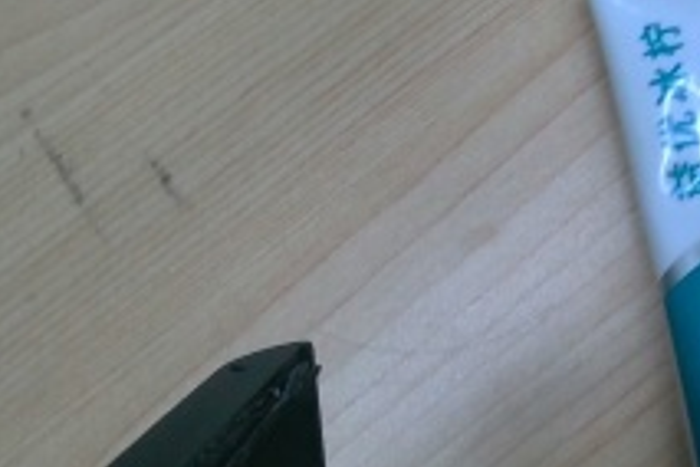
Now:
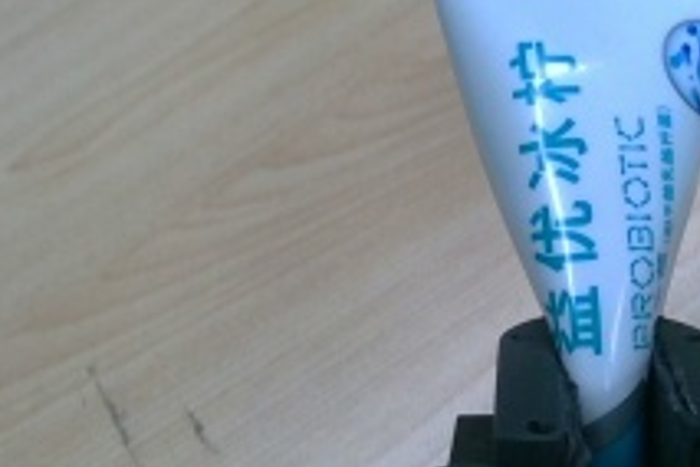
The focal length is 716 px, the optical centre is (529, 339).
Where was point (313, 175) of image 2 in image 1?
out of view
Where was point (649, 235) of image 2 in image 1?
moved
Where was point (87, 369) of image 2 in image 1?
[20, 114]
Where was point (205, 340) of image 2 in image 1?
[161, 67]
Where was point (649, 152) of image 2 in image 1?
moved
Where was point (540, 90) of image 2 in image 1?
moved
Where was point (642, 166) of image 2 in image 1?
moved
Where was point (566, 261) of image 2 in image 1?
moved
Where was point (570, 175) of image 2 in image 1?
moved
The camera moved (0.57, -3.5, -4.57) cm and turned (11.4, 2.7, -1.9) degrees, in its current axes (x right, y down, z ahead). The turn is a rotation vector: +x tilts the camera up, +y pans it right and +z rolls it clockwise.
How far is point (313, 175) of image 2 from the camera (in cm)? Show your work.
In image 1: out of view, so can't triangulate
Depth ≈ 23.8 cm
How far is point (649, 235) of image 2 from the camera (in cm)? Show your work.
In image 1: it moved, so can't triangulate
Depth ≈ 8.4 cm
